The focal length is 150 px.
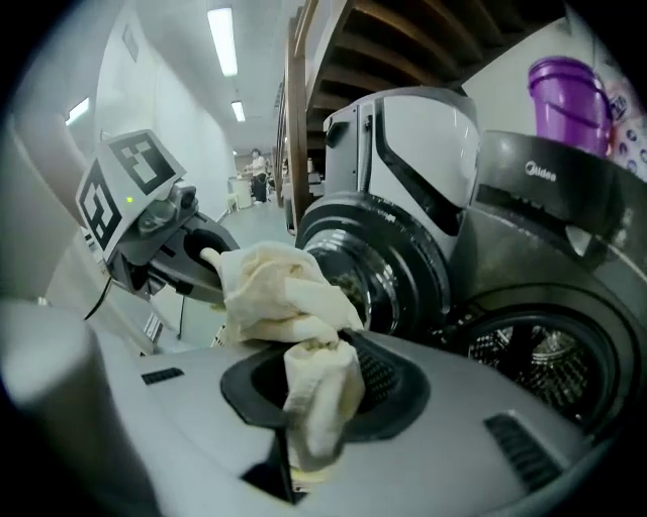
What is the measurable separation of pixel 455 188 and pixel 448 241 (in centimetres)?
17.8

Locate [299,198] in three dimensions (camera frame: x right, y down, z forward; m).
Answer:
(-0.275, -0.557, 1.388)

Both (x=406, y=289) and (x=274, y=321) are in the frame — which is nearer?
(x=274, y=321)

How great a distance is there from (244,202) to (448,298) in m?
4.429

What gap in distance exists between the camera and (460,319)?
238 mm

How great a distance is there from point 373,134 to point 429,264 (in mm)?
491

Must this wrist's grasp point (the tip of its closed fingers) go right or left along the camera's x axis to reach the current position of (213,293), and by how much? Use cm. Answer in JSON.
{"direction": "left", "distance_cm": 9.6}

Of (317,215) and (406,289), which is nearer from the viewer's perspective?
(406,289)

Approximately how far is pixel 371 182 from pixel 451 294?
456mm

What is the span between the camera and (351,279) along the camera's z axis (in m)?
0.292

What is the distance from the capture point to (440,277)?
0.736 ft

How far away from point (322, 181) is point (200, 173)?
210.1cm

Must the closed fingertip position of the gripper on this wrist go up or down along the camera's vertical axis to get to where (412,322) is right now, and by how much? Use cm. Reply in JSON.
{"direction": "down", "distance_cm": 8.2}

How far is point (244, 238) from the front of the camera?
199.9cm

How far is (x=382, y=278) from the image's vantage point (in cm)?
26.7

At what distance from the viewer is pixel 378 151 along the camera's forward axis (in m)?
0.454

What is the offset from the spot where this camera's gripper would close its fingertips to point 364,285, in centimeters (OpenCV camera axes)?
(7.2, -0.1, 16.3)

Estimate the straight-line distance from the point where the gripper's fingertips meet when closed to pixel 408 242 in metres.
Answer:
0.204

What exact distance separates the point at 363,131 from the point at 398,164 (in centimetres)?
19.7

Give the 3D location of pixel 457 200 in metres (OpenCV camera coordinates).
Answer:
(0.404, -0.176, 0.377)

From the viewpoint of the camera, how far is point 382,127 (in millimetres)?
405

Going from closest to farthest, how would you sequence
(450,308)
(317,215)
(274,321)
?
1. (274,321)
2. (450,308)
3. (317,215)

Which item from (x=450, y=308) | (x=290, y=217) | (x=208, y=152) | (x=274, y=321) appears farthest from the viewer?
(x=208, y=152)

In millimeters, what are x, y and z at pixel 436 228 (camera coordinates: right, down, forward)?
(348, -90, 429)

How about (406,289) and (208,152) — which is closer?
(406,289)

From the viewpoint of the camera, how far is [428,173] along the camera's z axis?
37.7 cm

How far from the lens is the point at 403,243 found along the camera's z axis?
0.789 feet
